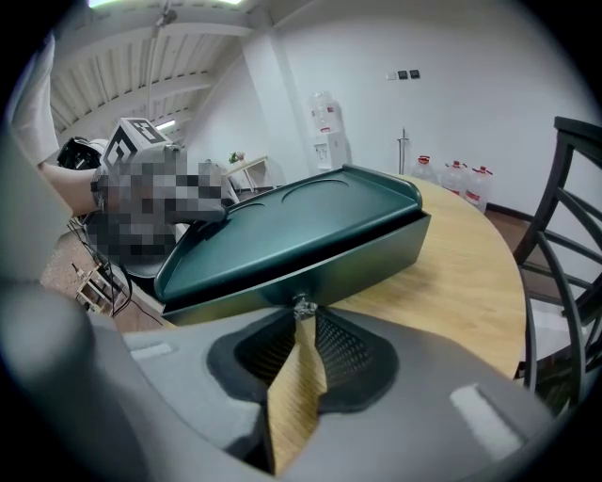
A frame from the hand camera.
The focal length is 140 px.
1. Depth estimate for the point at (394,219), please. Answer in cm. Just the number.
9.6
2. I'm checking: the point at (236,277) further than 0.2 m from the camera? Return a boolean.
false
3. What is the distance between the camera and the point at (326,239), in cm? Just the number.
10.2
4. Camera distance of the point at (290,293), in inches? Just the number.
4.0
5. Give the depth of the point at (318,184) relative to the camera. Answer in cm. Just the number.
17.1
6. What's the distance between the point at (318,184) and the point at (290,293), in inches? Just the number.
5.2
